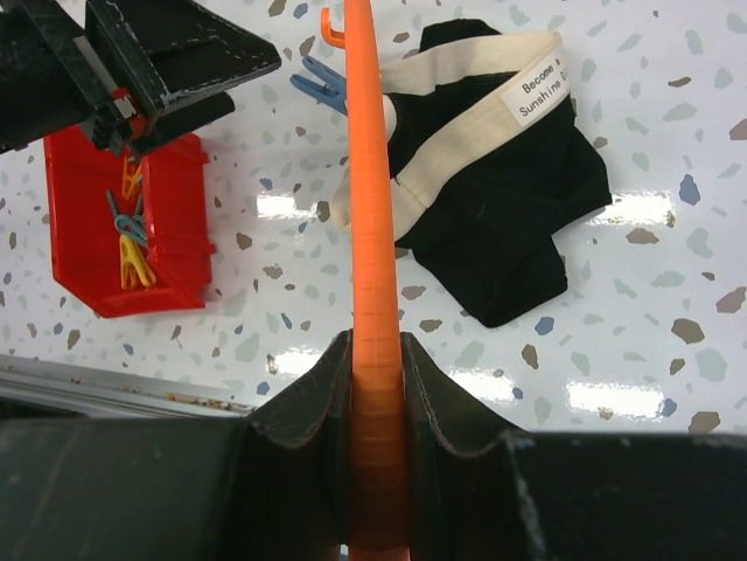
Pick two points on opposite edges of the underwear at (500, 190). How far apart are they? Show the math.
True span ≈ 22.2 cm
Edge pixels: (487, 26), (511, 319)
Span in pixels = √((511 − 487)² + (319 − 26)²) = 294 px
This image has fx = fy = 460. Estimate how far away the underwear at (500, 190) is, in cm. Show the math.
Depth = focal length × true span ÷ span in pixels = 460 × 22.2 ÷ 294 = 34.7 cm
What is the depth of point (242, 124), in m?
0.44
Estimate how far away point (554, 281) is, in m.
0.33
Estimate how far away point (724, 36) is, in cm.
31.7
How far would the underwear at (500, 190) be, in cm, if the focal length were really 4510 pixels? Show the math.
Depth = focal length × true span ÷ span in pixels = 4510 × 22.2 ÷ 294 = 340.6 cm
